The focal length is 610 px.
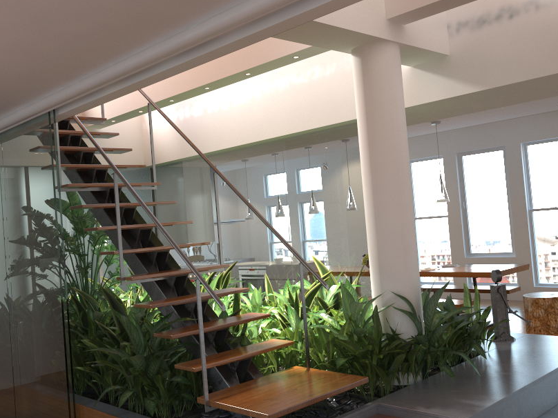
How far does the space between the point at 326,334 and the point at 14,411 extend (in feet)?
8.04

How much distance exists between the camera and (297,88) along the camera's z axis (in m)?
5.60

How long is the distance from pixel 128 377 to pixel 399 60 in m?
2.65

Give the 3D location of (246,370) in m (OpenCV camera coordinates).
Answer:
(-0.19, 0.98, 3.73)

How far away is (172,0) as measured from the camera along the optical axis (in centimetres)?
239

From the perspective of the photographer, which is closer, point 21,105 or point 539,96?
point 21,105

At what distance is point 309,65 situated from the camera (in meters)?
5.49

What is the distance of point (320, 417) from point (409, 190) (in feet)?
5.12

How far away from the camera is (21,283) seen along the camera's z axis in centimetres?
446

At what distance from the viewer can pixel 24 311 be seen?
4436 mm

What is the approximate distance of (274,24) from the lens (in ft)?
8.31

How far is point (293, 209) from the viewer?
592 centimetres

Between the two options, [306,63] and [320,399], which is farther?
[306,63]

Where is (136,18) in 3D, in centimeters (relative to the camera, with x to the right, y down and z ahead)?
(-60, -80, 257)

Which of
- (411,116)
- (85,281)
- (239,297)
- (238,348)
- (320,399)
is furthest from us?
(85,281)

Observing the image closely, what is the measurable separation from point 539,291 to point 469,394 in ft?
19.5

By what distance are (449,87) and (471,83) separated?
18 centimetres

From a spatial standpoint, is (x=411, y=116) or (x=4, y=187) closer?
(x=4, y=187)

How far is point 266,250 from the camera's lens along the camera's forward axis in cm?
623

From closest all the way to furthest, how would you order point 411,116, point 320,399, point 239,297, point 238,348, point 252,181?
point 320,399 < point 238,348 < point 239,297 < point 411,116 < point 252,181

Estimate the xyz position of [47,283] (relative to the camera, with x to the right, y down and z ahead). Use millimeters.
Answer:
(-1534, 497, 4122)

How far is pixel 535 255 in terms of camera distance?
29.2 feet

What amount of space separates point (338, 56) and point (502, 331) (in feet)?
8.67
